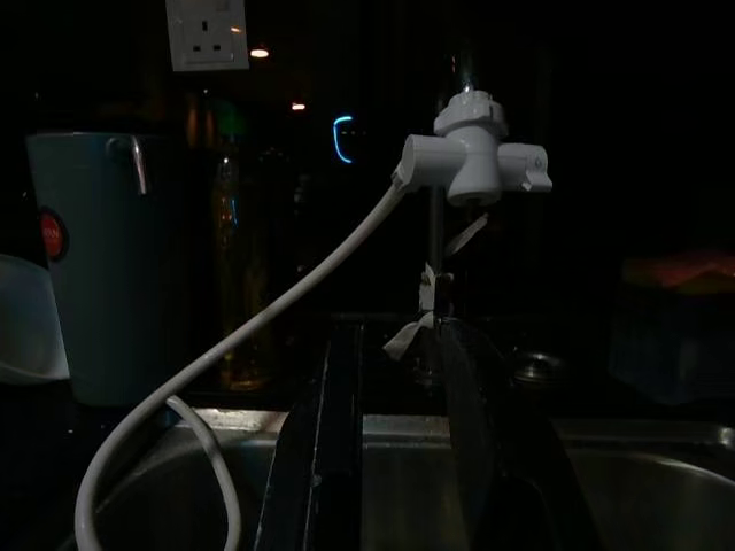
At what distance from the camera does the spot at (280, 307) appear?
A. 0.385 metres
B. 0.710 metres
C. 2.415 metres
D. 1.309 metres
A
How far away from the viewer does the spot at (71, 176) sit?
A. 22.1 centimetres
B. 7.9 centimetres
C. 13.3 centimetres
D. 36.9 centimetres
D
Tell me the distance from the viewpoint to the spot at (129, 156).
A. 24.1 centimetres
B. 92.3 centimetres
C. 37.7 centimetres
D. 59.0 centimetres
C
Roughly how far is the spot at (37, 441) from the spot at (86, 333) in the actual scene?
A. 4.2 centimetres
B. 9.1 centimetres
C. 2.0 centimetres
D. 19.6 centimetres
B
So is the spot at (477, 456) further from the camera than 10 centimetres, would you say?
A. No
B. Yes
A
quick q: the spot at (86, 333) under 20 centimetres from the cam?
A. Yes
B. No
B
